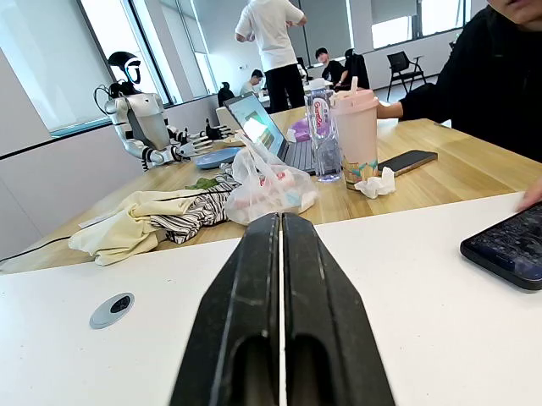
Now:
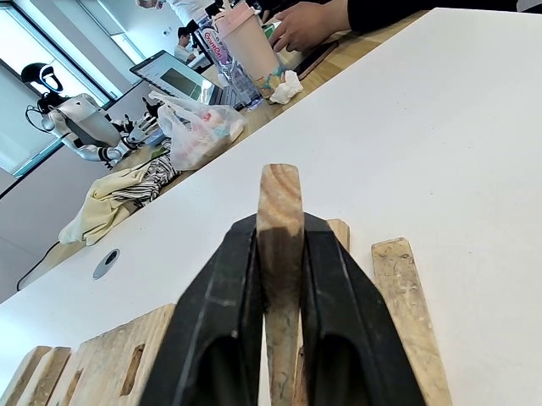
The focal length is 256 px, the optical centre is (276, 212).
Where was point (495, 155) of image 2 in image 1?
out of view
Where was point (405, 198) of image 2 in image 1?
out of view
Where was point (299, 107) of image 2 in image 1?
[402, 220]
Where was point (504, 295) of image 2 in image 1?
out of view
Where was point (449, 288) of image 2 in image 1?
out of view
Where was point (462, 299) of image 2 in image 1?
out of view
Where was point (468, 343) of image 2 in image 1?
out of view
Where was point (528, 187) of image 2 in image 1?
out of view
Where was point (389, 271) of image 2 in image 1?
out of view
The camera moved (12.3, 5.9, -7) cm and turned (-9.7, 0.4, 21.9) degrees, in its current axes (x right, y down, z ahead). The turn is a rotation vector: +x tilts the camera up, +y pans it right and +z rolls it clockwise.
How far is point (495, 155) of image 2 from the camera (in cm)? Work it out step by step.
Match in image 1: out of view, so can't triangulate
Estimated depth: about 19.1 cm
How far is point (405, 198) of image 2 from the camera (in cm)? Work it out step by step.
Match in image 1: out of view, so can't triangulate
Estimated depth: about 20.8 cm
